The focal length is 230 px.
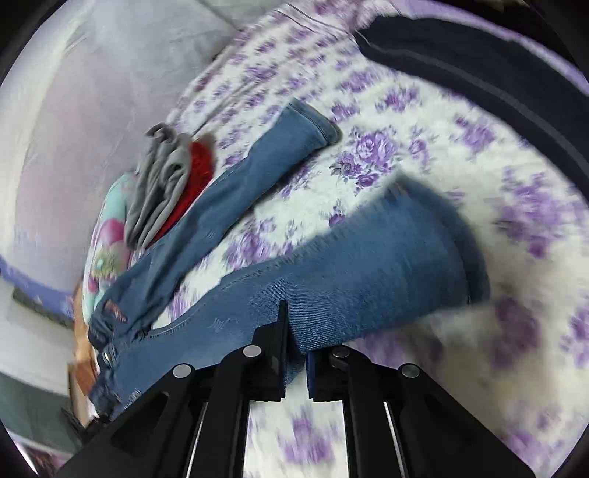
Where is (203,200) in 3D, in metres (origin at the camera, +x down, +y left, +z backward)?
(-0.069, 0.126, -0.288)

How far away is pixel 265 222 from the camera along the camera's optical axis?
0.248 metres

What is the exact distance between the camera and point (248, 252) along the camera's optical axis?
24.5cm

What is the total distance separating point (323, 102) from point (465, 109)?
19.5 cm

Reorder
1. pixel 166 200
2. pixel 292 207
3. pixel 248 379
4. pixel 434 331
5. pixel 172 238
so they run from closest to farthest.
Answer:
pixel 248 379
pixel 434 331
pixel 292 207
pixel 172 238
pixel 166 200

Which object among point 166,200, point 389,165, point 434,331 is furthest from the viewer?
point 166,200

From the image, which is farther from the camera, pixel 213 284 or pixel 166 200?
pixel 166 200

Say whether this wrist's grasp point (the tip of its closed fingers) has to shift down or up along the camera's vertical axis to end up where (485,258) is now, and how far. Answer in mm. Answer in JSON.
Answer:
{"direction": "up", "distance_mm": 31}

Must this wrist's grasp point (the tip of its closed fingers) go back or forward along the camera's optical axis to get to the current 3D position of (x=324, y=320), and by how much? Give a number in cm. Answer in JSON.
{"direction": "back", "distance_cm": 3.2}

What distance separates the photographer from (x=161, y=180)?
333 millimetres

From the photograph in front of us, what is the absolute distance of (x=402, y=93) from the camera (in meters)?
0.198

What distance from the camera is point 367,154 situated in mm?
199

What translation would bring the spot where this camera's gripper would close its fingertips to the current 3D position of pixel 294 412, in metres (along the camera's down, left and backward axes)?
(0.093, 0.002, -0.019)

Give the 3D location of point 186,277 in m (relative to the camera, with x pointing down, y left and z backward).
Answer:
(0.038, 0.161, -0.305)

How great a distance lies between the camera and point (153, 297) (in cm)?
30.9

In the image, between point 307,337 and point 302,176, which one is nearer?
point 307,337

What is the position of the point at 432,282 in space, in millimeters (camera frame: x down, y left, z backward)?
(16, -70, -100)

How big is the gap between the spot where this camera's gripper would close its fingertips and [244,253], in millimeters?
136

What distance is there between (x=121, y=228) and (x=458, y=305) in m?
0.710

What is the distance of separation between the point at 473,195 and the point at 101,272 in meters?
0.687

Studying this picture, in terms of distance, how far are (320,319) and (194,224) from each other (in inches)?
10.08

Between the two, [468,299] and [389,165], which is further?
[389,165]

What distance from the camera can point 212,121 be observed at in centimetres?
44.7

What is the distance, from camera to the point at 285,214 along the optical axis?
23.4 cm

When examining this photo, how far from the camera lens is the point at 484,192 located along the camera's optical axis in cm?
12.3

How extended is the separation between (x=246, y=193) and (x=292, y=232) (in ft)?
0.279

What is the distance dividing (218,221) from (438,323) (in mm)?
261
